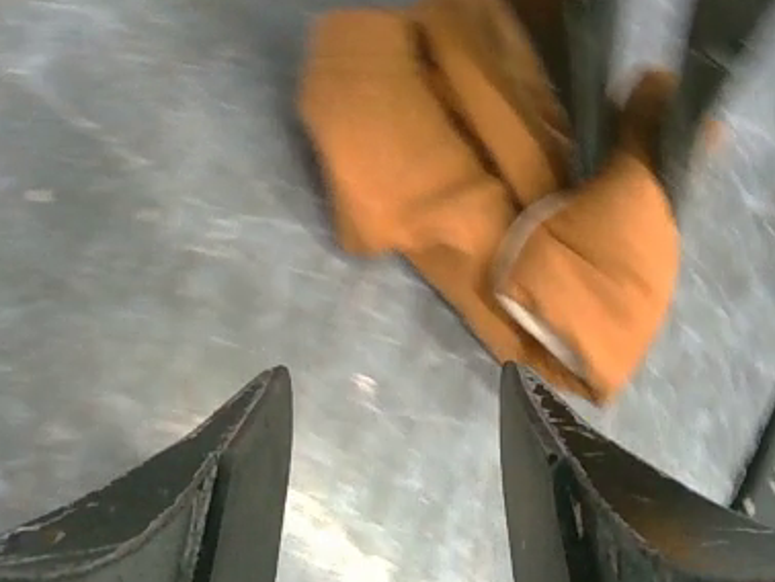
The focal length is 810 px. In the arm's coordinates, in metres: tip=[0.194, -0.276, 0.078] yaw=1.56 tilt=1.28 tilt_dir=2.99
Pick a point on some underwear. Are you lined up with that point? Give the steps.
Underwear: at (443, 160)
Going straight down, the gripper lands at: (286, 446)
Offset right in the picture ≈ 0.038 m
Offset up in the picture ≈ 0.083 m
Picture right, in the arm's axes = (cos(yaw), sin(yaw)) = (cos(1.56), sin(1.56)) = (0.011, 1.000)
Picture up, in the arm's axes = (-sin(yaw), cos(yaw)) = (-1.000, 0.011)
Move = offset right · picture right + offset up · picture up = 0.038 · (0.011, 1.000) + 0.083 · (-1.000, 0.011) = (-0.083, 0.039) m
New position = tip + move = (0.194, -0.276) + (-0.083, 0.039) = (0.111, -0.237) m
Distance to move = √((-0.083)² + 0.039²) = 0.092 m
Lined up (within 0.02 m)? 0.092 ≥ 0.02, so no
